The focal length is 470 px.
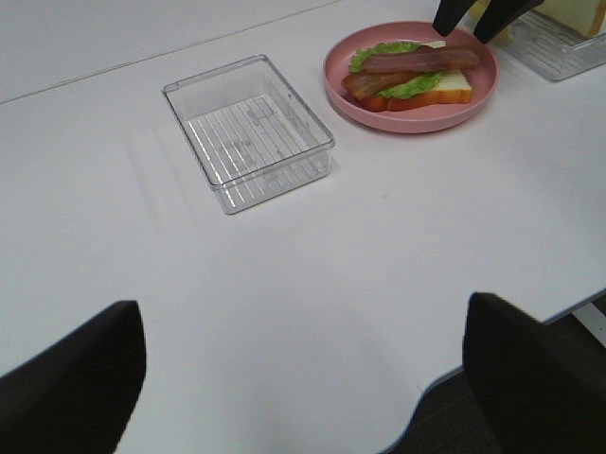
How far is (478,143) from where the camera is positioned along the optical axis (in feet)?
1.694

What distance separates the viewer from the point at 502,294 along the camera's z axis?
0.394m

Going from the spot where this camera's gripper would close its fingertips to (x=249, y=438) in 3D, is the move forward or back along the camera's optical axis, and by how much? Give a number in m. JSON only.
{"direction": "forward", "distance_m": 0.213}

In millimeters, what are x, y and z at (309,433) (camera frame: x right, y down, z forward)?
(6, 161, 333)

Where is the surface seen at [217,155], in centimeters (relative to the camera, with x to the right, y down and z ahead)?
(-9.6, -5.8, 53.5)

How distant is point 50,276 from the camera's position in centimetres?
44.0

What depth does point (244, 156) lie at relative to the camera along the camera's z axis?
0.530 metres

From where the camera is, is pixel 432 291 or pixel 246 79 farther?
pixel 246 79

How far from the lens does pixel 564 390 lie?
8.0 centimetres

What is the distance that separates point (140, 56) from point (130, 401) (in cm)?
66.3

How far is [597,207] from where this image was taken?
0.446 m

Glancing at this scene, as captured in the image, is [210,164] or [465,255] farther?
[210,164]

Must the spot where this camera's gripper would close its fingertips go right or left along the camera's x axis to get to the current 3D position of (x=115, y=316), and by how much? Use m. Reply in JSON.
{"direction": "left", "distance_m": 0.041}

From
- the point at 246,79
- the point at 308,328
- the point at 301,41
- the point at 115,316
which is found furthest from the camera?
the point at 301,41

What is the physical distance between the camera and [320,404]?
1.133ft

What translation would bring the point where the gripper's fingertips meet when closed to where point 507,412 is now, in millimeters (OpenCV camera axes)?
(44, 12, -21)

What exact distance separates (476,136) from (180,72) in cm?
40.1

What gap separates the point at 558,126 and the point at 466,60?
0.129m

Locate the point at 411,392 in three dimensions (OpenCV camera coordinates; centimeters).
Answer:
(8.1, 13.8, 34.7)

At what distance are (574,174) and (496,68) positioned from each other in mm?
155

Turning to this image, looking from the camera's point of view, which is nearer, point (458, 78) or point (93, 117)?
point (458, 78)

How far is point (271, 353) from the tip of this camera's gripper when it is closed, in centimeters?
26.8

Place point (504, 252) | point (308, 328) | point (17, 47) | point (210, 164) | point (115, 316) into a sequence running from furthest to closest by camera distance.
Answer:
1. point (17, 47)
2. point (210, 164)
3. point (504, 252)
4. point (308, 328)
5. point (115, 316)

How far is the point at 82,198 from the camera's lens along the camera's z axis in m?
0.504

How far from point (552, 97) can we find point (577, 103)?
27mm

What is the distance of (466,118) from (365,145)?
11.5 centimetres

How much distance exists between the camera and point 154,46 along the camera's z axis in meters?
0.702
